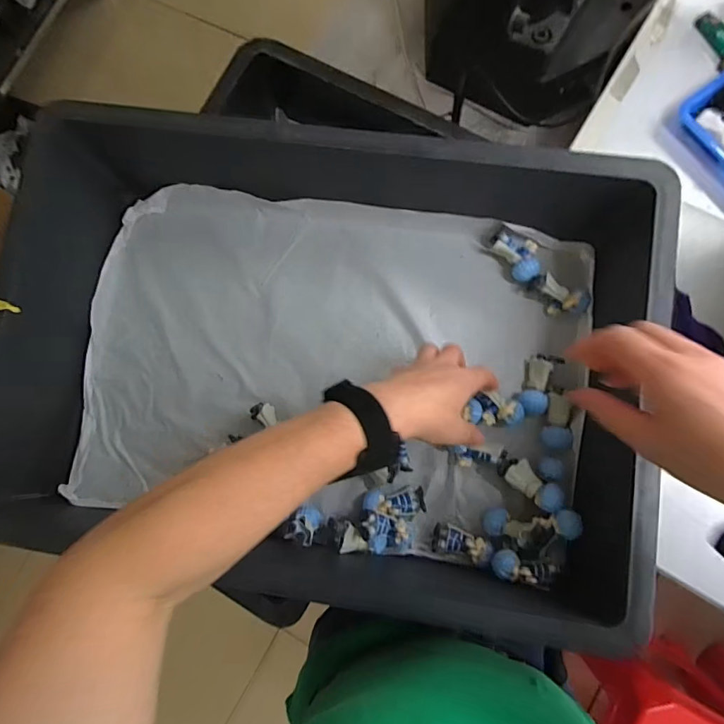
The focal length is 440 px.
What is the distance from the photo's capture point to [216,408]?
47.1 centimetres

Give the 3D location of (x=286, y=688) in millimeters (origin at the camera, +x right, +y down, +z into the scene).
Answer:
(-86, 372, 474)

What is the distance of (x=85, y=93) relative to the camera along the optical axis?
5.068 feet

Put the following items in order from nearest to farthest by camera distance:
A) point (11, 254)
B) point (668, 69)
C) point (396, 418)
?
point (396, 418)
point (11, 254)
point (668, 69)

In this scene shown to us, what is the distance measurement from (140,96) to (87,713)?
1862mm

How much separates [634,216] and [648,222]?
0.019 metres

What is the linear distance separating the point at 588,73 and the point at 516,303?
463mm

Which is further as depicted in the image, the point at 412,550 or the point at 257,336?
the point at 257,336

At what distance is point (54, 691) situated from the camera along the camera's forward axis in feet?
0.565

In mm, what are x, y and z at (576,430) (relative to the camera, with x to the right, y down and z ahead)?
(215, 70, 441)

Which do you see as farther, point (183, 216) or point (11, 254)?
point (183, 216)

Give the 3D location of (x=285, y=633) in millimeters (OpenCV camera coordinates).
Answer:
(-90, 319, 493)

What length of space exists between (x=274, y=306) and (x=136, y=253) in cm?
17.8

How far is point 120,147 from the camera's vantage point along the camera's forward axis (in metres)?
0.468

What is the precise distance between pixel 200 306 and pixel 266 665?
1.346 feet

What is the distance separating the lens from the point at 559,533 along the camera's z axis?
1.310 ft

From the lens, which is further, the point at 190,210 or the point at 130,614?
the point at 190,210

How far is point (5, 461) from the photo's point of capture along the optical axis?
39.7 cm

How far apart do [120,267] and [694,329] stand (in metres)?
0.648

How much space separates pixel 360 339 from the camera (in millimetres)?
477

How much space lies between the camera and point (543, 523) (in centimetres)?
40.2

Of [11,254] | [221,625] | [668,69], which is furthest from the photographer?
[668,69]

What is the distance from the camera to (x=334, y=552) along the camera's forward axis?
15.69 inches
